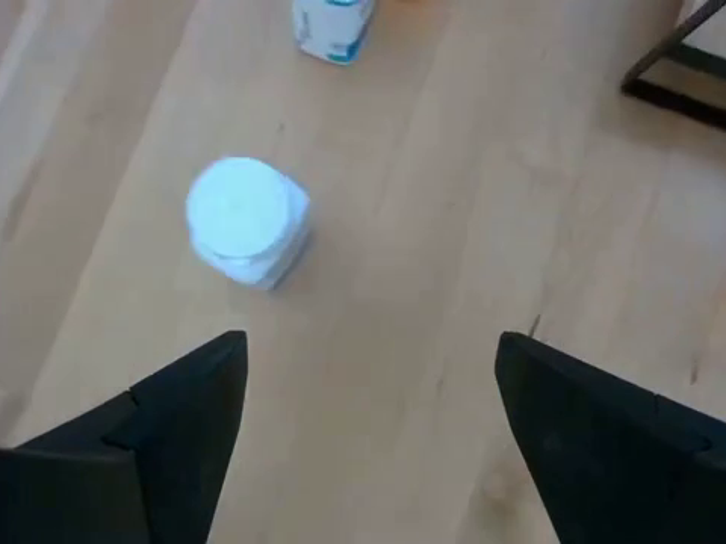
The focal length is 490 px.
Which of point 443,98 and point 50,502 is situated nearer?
point 50,502

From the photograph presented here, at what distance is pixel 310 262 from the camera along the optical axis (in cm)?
26.4

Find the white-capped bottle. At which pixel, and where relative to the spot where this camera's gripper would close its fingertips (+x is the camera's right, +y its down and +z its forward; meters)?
[247,219], offset (-0.045, -0.040, 0.072)

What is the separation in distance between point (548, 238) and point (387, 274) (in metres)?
0.09

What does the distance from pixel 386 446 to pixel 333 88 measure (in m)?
0.20

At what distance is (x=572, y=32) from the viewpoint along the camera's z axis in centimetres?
29.1

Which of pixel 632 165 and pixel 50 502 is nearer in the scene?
pixel 50 502

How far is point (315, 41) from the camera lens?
26.2 cm

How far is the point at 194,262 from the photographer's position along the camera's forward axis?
0.854 ft

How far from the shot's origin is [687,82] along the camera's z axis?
0.26m

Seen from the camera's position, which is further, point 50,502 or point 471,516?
point 471,516

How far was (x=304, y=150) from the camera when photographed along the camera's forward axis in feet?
0.89

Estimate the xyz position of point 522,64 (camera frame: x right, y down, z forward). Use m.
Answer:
(0.090, -0.119, 0.286)

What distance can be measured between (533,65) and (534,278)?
0.12 m

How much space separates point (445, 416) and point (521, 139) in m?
0.16

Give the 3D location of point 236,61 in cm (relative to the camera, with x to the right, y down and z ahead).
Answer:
(-7.3, -12.1, 27.6)

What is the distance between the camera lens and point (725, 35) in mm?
245

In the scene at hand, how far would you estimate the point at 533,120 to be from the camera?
0.28 metres
